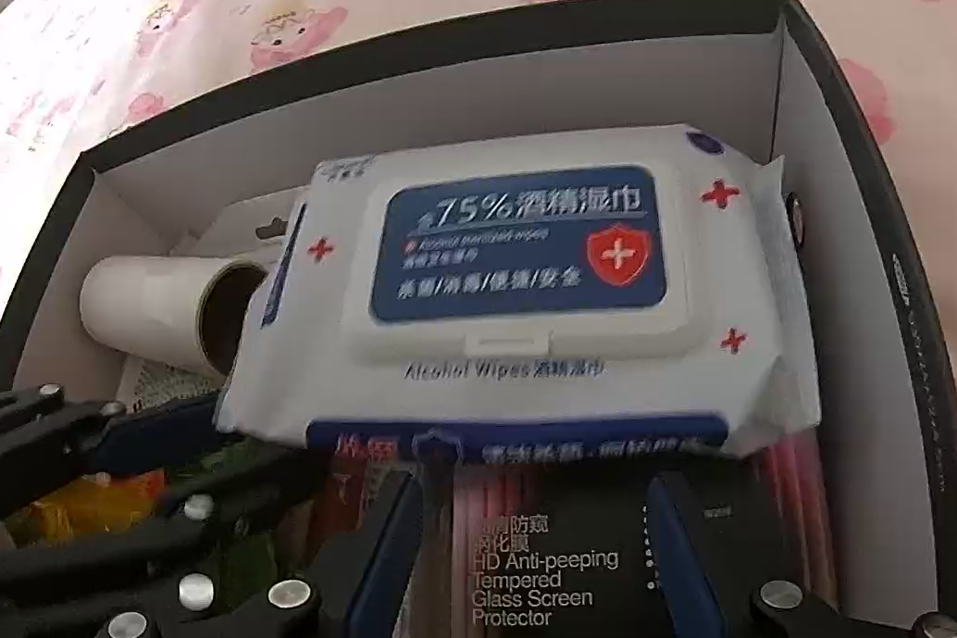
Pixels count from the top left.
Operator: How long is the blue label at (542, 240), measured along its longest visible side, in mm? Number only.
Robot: 76
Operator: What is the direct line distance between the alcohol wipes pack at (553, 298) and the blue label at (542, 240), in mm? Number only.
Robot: 17
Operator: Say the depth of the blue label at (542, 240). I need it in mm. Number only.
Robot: 144
